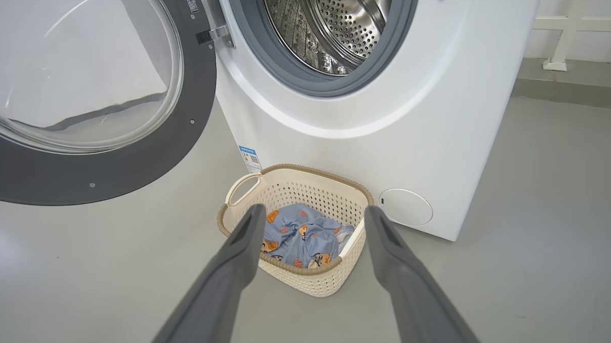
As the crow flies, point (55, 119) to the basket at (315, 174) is 45.3 cm.
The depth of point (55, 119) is 35.5 cm.
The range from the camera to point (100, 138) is 40.2 cm.
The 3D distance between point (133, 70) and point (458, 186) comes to 56.2 cm.
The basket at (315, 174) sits 56.7 cm from the camera.
